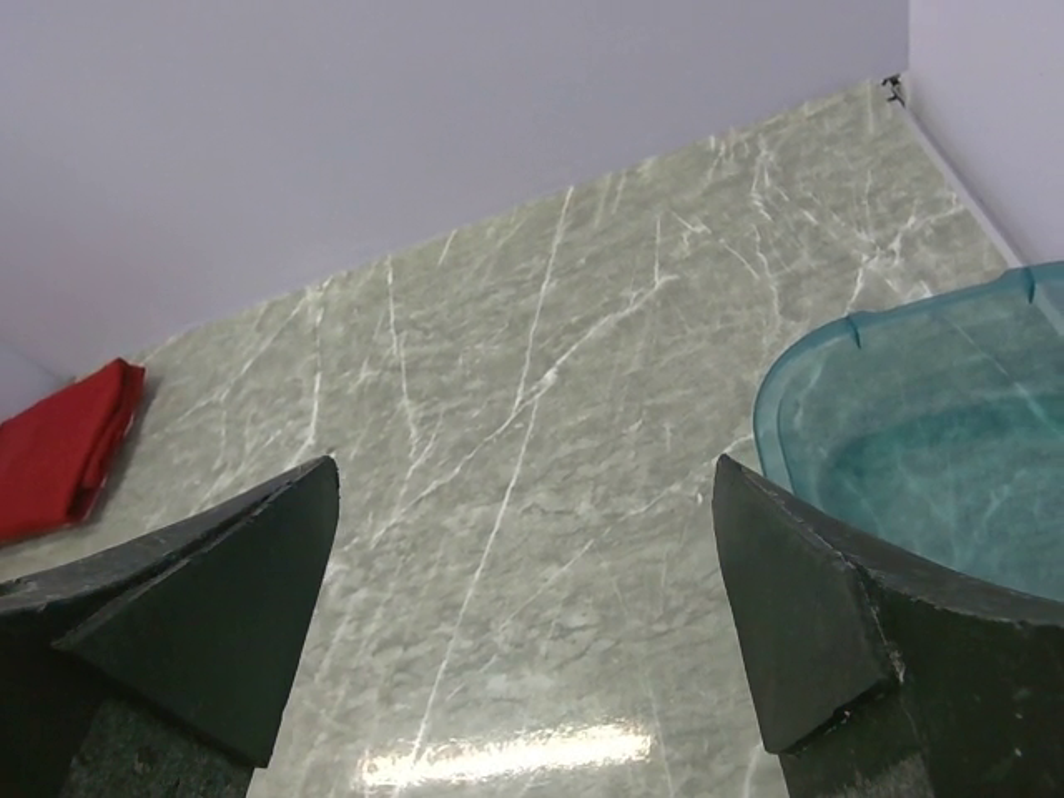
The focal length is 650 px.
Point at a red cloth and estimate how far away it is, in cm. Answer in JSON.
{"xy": [60, 444], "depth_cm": 76.2}
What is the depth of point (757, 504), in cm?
11.7
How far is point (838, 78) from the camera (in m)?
0.67
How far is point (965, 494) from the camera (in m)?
0.40
